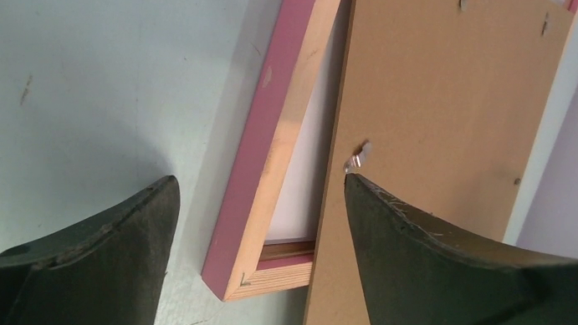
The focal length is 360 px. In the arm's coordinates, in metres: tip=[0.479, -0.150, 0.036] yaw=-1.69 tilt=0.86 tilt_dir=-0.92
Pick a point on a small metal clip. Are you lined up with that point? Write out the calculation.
Small metal clip: at (354, 162)
Spot straight below the gripper: (225, 164)
Error right in the picture ≈ 0.085 m
Error up in the picture ≈ -0.019 m
Picture right, in the arm's axes = (cos(yaw), sin(yaw)) = (cos(-1.69), sin(-1.69)) = (-0.119, -0.993)
Picture up, in the arm's axes = (-sin(yaw), cos(yaw)) = (0.993, -0.119)
Move = error right × picture right + error up × picture up = 0.085 × (-0.119, -0.993) + (-0.019) × (0.993, -0.119) = (-0.029, -0.082) m
New position = tip + move = (0.479, -0.150) + (-0.029, -0.082) = (0.450, -0.232) m
Distance to move = √((-0.029)² + (-0.082)²) = 0.087 m
Lined up (within 0.02 m)? 0.087 ≥ 0.02, so no
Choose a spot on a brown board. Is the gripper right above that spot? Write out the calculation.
Brown board: at (450, 69)
Spot straight below the gripper: (225, 164)
Error right in the picture ≈ 0.195 m
Error up in the picture ≈ 0.027 m
Picture right, in the arm's axes = (cos(yaw), sin(yaw)) = (cos(-1.69), sin(-1.69)) = (-0.119, -0.993)
Picture up, in the arm's axes = (-sin(yaw), cos(yaw)) = (0.993, -0.119)
Move = error right × picture right + error up × picture up = 0.195 × (-0.119, -0.993) + 0.027 × (0.993, -0.119) = (0.004, -0.197) m
New position = tip + move = (0.479, -0.150) + (0.004, -0.197) = (0.483, -0.347) m
Distance to move = √(0.004² + (-0.197)²) = 0.197 m
Lined up (within 0.02 m)? 0.197 ≥ 0.02, so no
